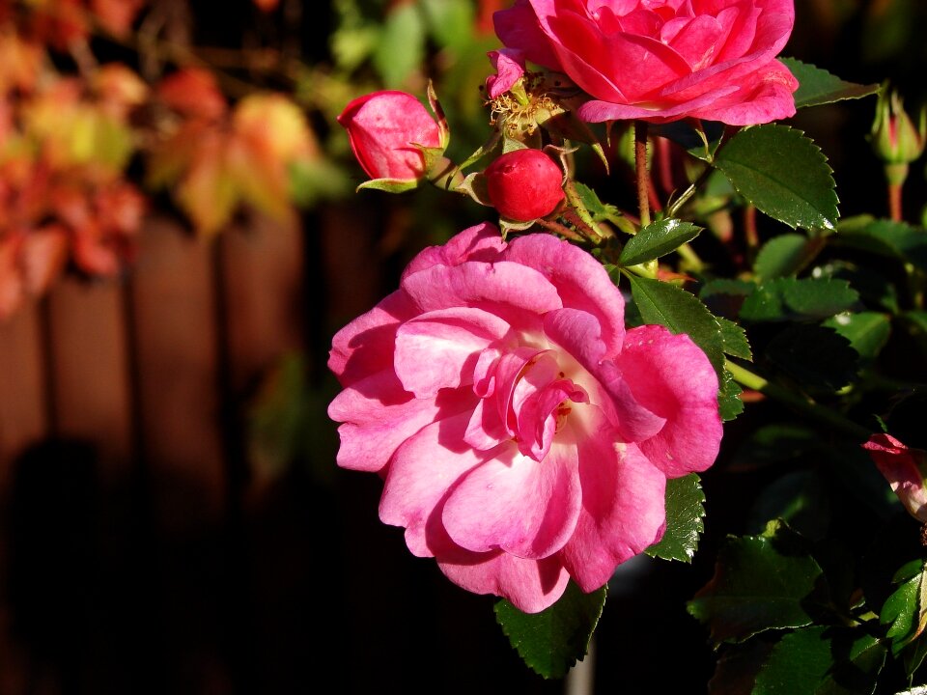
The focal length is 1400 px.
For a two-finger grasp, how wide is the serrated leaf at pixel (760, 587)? 2.0 cm
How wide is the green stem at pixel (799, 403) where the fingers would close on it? 0.3 cm
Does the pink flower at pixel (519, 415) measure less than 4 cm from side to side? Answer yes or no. No
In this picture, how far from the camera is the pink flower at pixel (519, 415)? 24.7 cm
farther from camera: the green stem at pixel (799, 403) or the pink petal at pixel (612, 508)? The green stem
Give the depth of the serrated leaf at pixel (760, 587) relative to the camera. 26.9 cm
